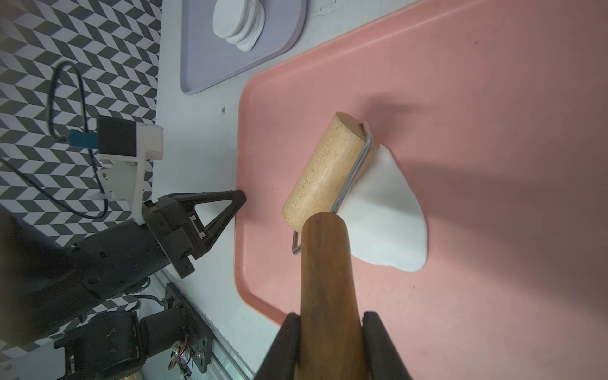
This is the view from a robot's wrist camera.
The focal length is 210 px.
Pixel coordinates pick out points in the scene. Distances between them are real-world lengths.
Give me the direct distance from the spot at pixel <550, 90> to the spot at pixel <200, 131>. 0.425 metres
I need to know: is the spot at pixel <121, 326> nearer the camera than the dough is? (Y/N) N
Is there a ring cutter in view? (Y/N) N
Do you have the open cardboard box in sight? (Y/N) N
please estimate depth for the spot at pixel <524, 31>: 0.128 metres
